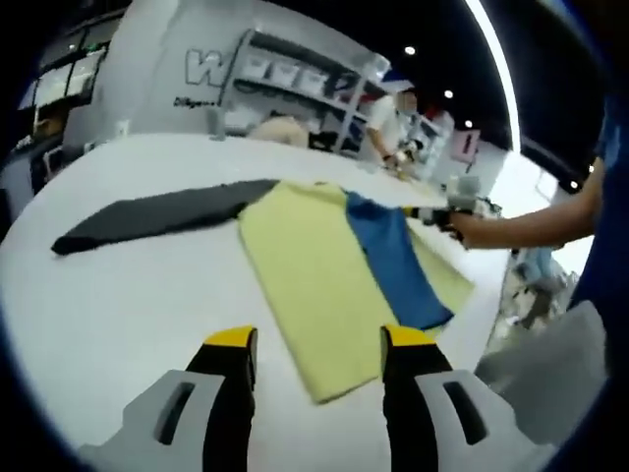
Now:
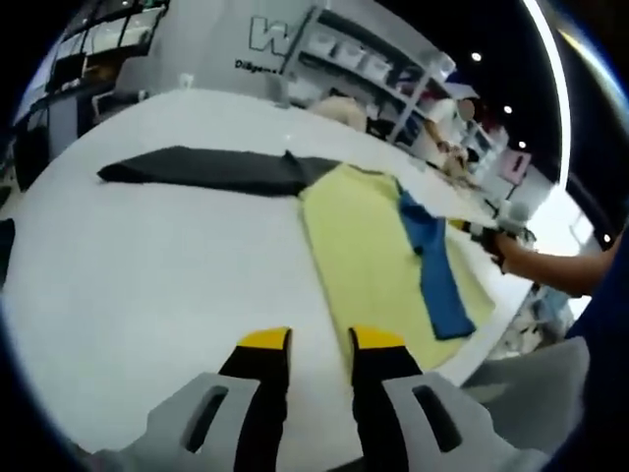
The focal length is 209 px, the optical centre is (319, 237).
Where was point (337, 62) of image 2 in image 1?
[272, 83]
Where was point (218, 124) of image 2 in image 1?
[150, 168]
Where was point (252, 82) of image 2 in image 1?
[191, 118]
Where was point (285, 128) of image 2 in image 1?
[219, 159]
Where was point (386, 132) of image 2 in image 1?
[331, 143]
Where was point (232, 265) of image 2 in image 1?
[158, 325]
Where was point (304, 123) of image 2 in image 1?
[242, 150]
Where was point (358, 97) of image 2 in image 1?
[298, 114]
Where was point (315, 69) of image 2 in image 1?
[252, 93]
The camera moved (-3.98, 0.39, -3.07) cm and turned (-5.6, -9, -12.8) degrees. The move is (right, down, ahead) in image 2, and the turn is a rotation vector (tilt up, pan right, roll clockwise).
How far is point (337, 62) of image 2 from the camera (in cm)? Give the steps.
Same point in image 1: (272, 83)
Lens distortion: too large to triangulate
Estimated depth: about 159.4 cm
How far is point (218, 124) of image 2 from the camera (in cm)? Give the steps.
Same point in image 1: (150, 168)
Lens distortion: too large to triangulate
Estimated depth: about 39.7 cm
